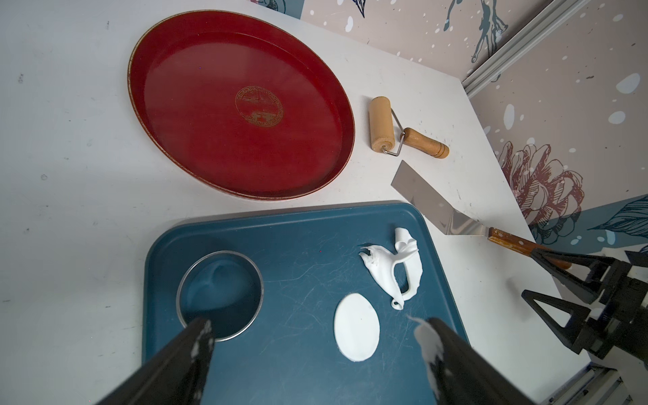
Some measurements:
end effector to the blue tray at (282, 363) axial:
2.8 inches
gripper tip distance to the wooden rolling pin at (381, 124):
14.3 inches
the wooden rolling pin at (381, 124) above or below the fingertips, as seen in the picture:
Above
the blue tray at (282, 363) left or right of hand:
Left
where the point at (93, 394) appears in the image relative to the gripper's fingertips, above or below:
Below
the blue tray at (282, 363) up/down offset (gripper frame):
Down 6.2 inches
